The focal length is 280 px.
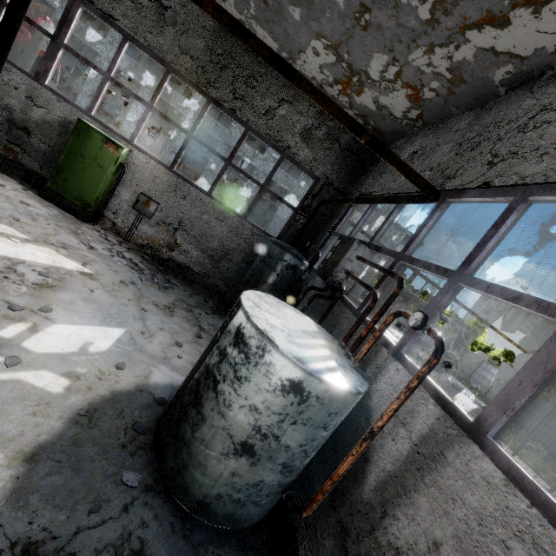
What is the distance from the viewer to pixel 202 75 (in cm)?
794

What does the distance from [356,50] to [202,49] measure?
4.63 meters

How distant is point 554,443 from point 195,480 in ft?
124

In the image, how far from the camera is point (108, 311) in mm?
5273

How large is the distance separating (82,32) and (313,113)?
32.0 m

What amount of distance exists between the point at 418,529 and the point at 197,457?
7.09 ft

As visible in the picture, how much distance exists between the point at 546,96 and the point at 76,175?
10169 mm

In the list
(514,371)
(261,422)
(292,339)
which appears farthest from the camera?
(514,371)

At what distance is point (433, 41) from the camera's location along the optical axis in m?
4.44

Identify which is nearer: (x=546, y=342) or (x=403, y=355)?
(x=546, y=342)

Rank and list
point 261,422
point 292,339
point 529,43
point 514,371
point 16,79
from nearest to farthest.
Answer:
point 261,422 < point 292,339 < point 529,43 < point 16,79 < point 514,371

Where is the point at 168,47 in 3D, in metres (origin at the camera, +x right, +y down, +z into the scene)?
(-3.04, -6.38, 7.70)

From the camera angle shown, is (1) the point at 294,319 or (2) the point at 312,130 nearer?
(1) the point at 294,319

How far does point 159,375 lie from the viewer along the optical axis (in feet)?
15.1

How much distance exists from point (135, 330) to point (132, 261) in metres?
3.08

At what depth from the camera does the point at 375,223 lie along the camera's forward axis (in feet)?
110

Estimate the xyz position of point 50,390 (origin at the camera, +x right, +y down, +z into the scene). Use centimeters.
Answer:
(-273, 135, 334)

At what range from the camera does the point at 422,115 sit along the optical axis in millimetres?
6207

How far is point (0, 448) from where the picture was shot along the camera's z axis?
2598 mm

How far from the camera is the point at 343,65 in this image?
6.32 metres

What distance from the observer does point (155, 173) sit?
27.8 feet

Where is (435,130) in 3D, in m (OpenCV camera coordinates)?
(3.39, -3.17, 5.98)

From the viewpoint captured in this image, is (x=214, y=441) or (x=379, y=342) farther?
(x=379, y=342)
